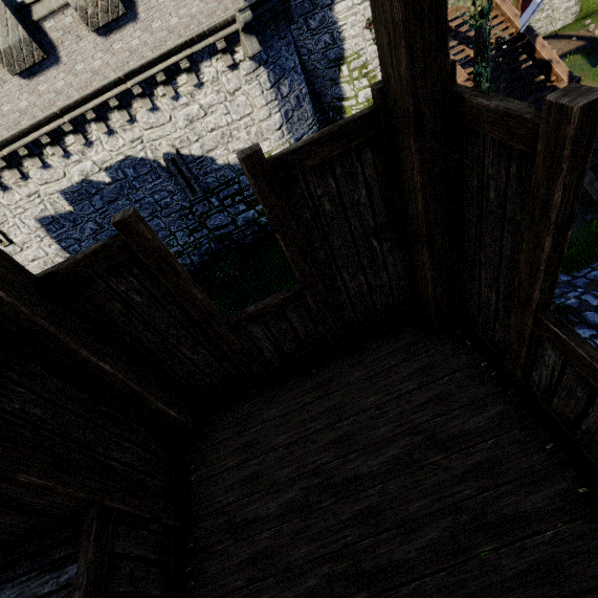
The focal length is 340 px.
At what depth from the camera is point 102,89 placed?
12.4 m

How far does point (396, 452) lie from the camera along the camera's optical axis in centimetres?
272

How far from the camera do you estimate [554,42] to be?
19016 millimetres

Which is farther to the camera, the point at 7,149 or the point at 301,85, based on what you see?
the point at 301,85

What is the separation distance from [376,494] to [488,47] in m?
12.1

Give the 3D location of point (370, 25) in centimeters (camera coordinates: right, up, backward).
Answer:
(282, 1076, -1379)

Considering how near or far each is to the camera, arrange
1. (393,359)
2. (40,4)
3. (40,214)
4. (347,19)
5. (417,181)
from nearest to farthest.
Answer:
(417,181) → (393,359) → (40,4) → (40,214) → (347,19)

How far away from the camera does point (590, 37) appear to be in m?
18.1

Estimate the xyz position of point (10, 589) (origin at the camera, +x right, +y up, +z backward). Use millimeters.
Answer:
(-3928, -3970, -4385)

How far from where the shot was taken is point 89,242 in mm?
16090

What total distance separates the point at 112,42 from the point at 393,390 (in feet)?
47.9

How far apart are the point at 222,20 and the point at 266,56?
7.31 ft

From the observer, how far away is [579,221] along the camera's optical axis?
9.34 m

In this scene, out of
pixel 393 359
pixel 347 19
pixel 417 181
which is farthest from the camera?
pixel 347 19

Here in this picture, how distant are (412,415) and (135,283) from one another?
2.54 m

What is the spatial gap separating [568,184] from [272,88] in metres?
15.4

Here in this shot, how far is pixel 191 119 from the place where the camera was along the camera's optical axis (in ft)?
46.1

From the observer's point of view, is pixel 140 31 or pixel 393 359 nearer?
pixel 393 359

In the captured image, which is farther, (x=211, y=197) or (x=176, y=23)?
(x=211, y=197)

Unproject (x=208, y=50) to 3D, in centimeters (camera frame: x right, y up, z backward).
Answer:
(-333, 912, -1283)

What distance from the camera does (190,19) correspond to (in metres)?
11.8

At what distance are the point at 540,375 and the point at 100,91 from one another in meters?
15.6

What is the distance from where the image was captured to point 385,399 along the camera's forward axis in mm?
3067
